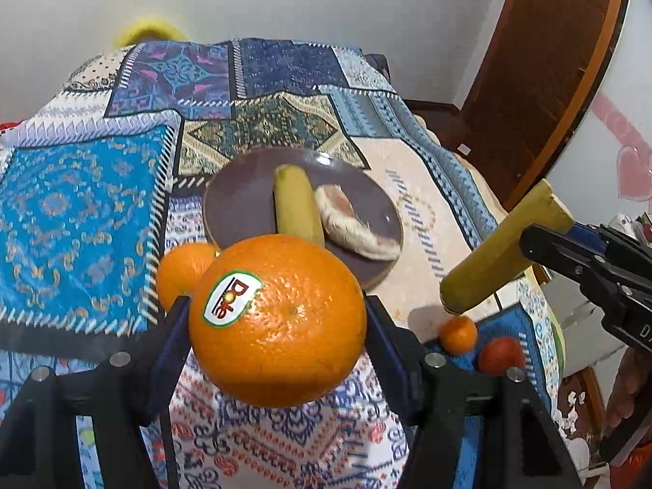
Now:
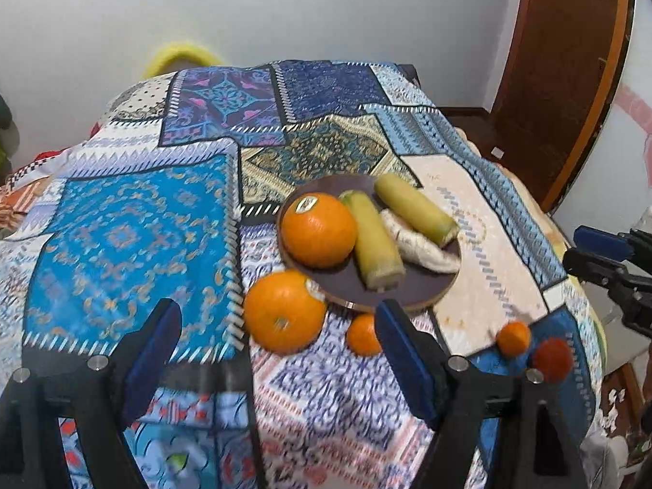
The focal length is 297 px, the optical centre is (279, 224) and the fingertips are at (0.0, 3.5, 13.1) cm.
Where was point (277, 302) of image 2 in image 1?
[184, 274]
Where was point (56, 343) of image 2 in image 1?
out of view
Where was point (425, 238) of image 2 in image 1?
[361, 221]
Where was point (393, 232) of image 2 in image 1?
[324, 211]
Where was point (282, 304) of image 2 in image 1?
[190, 276]
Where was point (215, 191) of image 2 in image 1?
[149, 161]
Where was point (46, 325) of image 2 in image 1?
out of view
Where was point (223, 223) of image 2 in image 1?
[152, 193]
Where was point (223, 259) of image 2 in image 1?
[145, 229]
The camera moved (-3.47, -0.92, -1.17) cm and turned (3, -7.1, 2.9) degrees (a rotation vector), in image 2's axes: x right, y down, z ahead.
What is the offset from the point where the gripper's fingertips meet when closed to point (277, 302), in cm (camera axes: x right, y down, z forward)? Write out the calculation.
Same point in image 1: (184, 274)
Lens distortion: small
With the camera's turn undone = (184, 274) rotated by (-3, 7.1, -2.9) degrees = (225, 292)
Shift in x = 225 - 277 = -52 px
Pixels from centre = 225 - 279 = -54 px
Depth = (focal length · move right - pixels from centre · move ahead) / shift = (297 · (-3.47) - (-54) · (-1.17)) / (-52) = (-1030.59 - 63.18) / (-52) = -1093.77 / (-52) = 21.0 cm
Right of the camera ≈ -0.2 cm
Down from the camera ≈ 5.7 cm
Offset = (right, down, depth) - fingertips = (-0.2, 5.7, 21.0) - (0.0, 3.5, 13.1) = (-0.2, 2.2, 7.9) cm
Is that point where the fingertips would close? no
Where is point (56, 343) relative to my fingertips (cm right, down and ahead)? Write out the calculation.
Same point in image 1: out of view, so can't triangulate
Estimated depth ≈ 19.6 cm
Right of the camera ≈ -20.3 cm
Down from the camera ≈ 10.8 cm
Offset = (right, down, depth) - fingertips = (-20.3, 10.8, 19.6) - (0.0, 3.5, 13.1) = (-20.3, 7.3, 6.5) cm
Is that point where the fingertips would close? no
